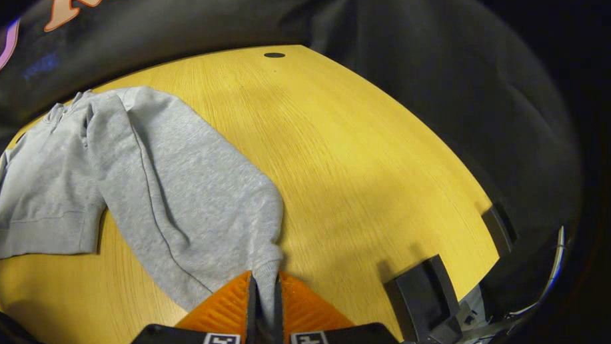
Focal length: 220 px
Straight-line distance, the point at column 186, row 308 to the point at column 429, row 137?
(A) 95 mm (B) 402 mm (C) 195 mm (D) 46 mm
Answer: (B)
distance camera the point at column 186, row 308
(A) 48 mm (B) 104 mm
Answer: (B)
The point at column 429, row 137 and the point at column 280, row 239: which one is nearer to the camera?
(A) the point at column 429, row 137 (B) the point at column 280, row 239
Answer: (B)
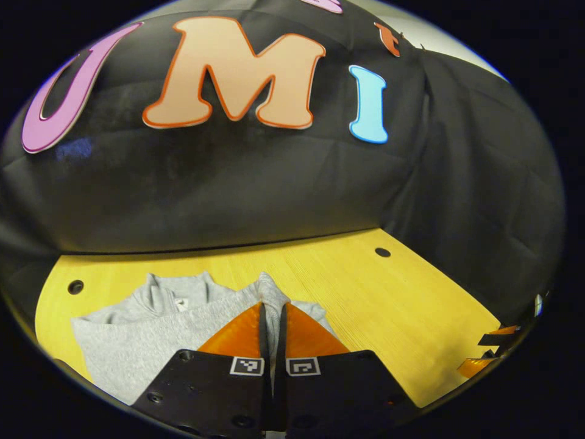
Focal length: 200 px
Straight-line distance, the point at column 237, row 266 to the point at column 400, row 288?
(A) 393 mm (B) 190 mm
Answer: (A)
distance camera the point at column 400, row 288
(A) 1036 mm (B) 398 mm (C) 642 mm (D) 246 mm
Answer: (B)
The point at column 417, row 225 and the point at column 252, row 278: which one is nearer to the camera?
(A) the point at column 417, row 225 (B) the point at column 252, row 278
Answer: (B)
